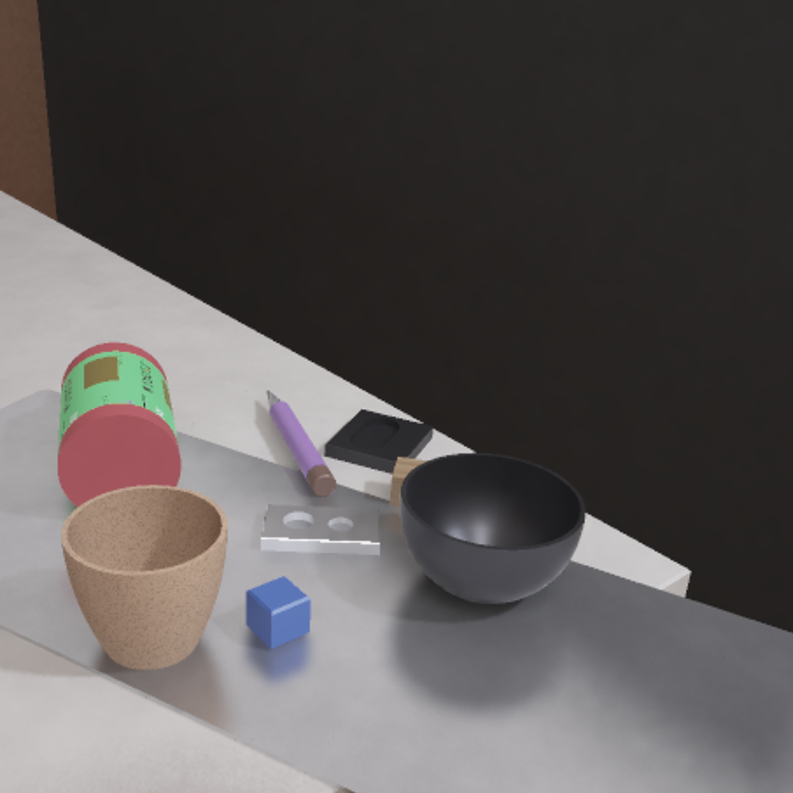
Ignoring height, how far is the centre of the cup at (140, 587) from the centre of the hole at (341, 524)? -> Approx. 13.4 cm
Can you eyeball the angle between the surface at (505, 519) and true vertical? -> Approx. 34°
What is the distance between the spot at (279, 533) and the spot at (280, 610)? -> Approx. 8.9 cm
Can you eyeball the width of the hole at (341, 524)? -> Approx. 1.5 cm
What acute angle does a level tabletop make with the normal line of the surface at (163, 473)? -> Approx. 0°
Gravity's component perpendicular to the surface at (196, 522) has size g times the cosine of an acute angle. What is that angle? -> Approx. 84°
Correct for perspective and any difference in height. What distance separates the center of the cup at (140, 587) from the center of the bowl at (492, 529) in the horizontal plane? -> Approx. 18.1 cm
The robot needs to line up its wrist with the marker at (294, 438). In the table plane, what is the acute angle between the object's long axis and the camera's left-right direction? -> Approx. 69°
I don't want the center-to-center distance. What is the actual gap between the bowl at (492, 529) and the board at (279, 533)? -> Approx. 2.2 cm
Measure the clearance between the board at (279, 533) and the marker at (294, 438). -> Approx. 2.2 cm
